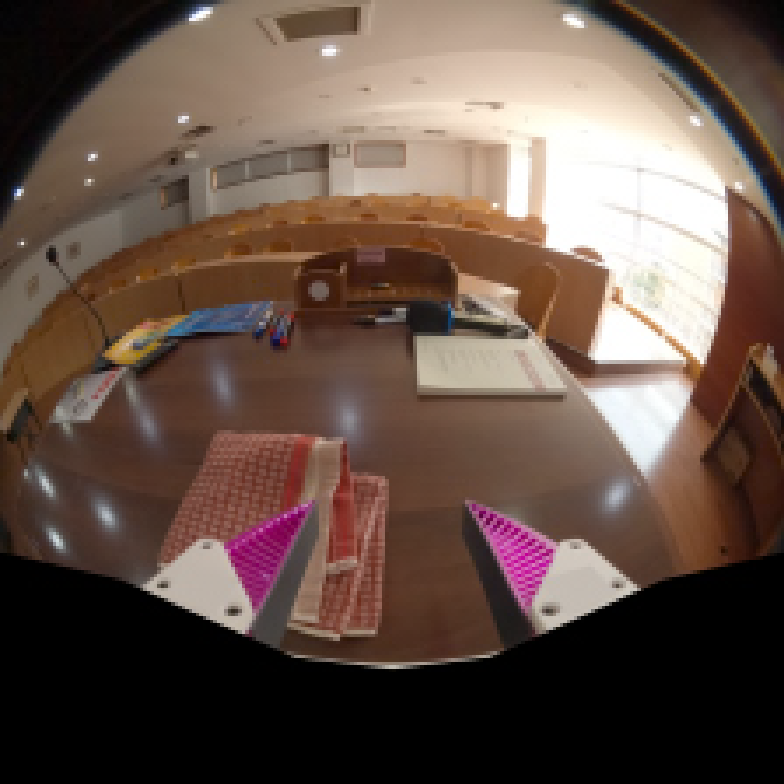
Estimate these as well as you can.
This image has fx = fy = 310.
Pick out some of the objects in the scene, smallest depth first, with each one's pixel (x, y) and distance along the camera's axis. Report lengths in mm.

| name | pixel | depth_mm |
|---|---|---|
| red patterned cloth | [243, 481] | 269 |
| white notebook | [446, 365] | 511 |
| black microphone | [425, 316] | 607 |
| blue magazine | [243, 316] | 724 |
| wooden desk organizer | [348, 278] | 761 |
| wooden chair | [540, 285] | 1839 |
| wooden chair | [435, 246] | 2539 |
| wooden chair | [236, 250] | 3014 |

